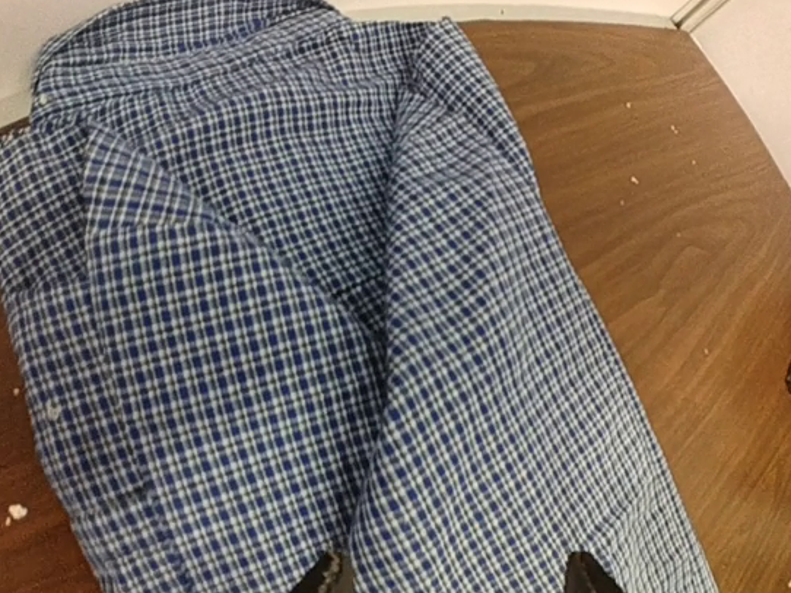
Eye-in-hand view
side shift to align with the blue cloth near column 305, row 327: 2.2 inches left
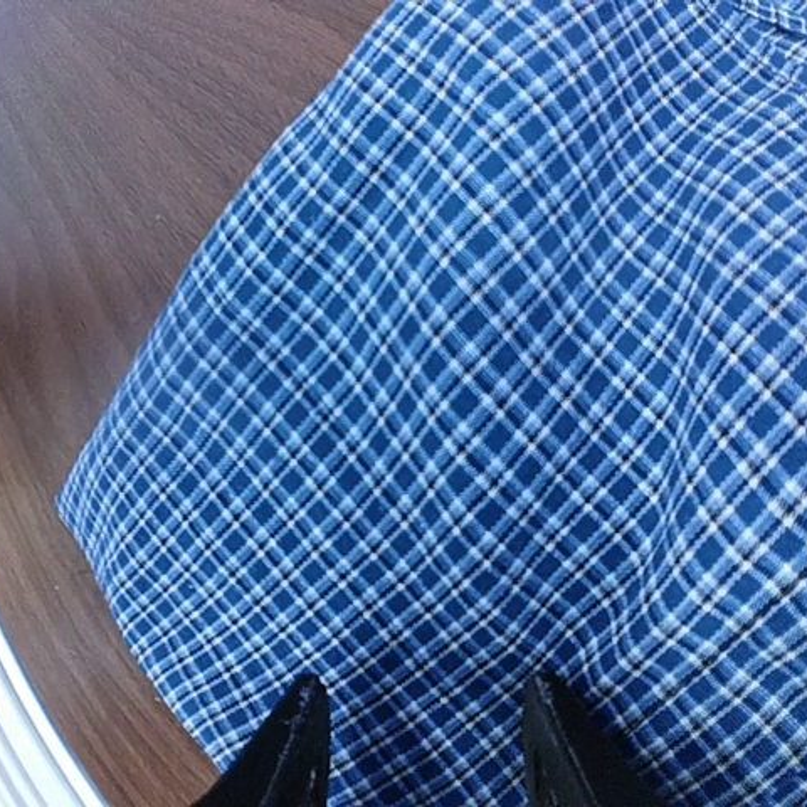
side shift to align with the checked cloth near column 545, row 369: 0.7 inches right
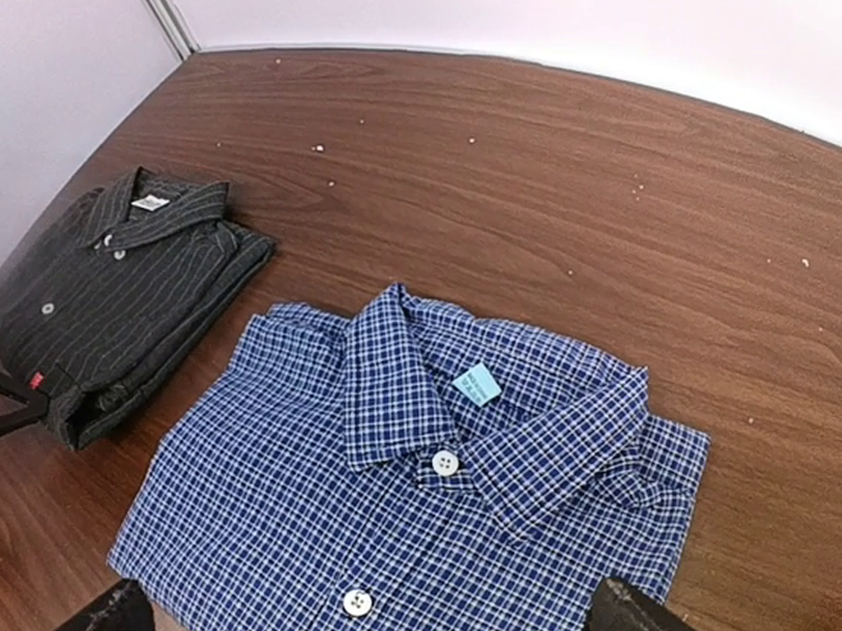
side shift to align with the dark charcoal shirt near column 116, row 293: 8.0 inches left
